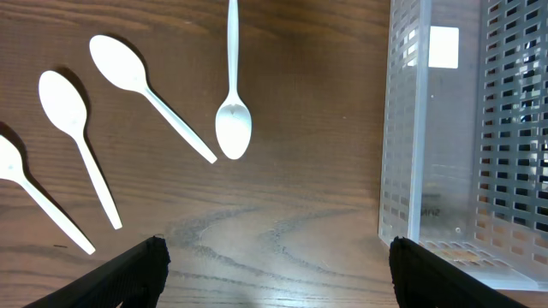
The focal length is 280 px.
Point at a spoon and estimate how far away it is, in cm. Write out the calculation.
Location: (118, 63)
Endpoints: (92, 37), (215, 160)
Size in the image = √((215 − 92)² + (160 − 37)²) = 174 px
Physical size ≈ 17.5 cm
Distance = focal length × physical size / size in the image = 280 × 17.5 / 174 = 28.2 cm
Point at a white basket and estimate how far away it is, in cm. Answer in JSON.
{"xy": [465, 186], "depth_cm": 30.7}
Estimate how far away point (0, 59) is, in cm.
28.1
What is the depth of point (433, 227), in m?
0.31
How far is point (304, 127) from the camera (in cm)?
29.8
